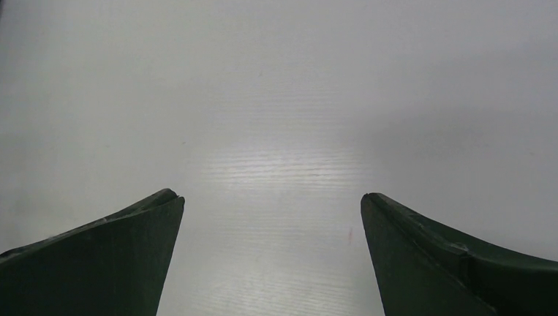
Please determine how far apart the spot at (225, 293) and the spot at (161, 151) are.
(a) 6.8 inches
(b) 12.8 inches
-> a
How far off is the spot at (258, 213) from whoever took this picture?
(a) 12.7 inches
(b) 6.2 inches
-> a
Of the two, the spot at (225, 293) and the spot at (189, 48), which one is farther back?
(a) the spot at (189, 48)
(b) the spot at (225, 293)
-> a
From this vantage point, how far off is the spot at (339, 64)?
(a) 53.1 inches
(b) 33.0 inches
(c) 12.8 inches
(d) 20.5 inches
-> c
